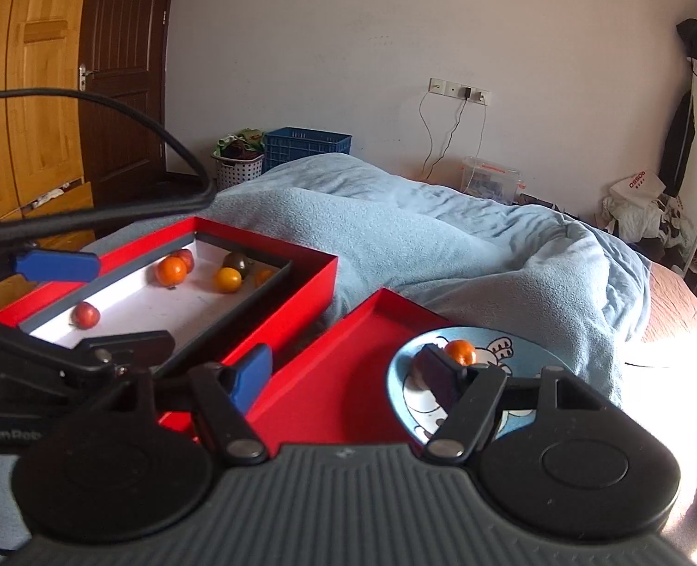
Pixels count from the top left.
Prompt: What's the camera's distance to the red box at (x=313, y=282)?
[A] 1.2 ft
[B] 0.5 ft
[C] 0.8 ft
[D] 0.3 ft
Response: A

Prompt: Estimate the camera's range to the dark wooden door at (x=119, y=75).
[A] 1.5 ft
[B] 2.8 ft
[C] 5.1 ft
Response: C

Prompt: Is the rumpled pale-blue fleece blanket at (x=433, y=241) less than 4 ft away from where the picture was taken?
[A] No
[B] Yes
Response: B

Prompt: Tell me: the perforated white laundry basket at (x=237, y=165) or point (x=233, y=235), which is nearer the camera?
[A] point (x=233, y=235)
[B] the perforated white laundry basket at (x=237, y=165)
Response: A

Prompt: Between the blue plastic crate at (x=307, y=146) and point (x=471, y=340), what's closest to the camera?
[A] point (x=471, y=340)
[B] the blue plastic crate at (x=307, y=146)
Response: A

